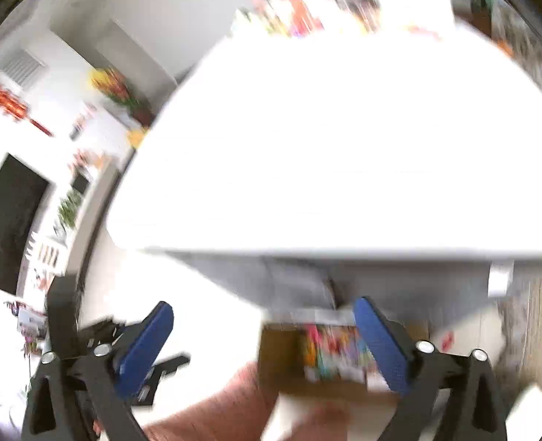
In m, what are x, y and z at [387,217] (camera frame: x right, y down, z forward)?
(0.085, -0.004, 0.152)

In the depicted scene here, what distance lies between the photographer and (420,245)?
13.2 cm

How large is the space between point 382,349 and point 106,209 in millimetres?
2703

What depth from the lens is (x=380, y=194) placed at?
6.36 inches

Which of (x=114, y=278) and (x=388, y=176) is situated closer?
(x=388, y=176)

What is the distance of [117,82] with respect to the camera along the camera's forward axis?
178.4 centimetres

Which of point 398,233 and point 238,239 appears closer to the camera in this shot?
point 398,233

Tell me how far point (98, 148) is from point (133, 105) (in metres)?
0.669

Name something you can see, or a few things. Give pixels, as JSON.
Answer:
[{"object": "white table", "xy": [336, 149]}]

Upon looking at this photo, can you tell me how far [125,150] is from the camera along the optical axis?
7.135 feet

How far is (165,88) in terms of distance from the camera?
9.990 ft

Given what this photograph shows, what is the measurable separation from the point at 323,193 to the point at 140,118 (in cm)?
286.2

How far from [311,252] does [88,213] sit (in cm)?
254.6

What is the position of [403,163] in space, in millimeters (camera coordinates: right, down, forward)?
(111, -50, 163)

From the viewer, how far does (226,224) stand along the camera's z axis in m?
0.214

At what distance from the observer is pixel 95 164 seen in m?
1.847

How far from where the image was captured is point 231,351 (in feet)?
2.706

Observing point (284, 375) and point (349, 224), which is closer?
point (349, 224)
